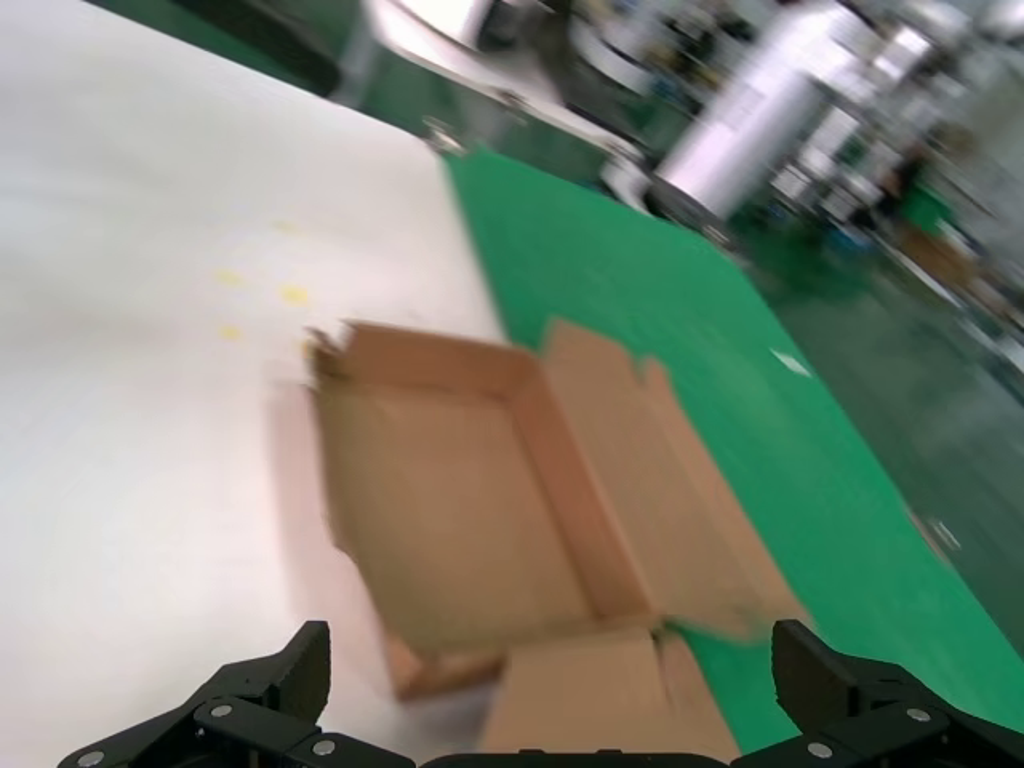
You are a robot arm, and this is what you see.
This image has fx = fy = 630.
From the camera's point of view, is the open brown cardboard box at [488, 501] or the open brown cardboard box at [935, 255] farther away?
the open brown cardboard box at [935, 255]
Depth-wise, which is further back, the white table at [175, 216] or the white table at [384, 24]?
the white table at [384, 24]
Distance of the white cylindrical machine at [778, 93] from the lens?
about 2541 millimetres
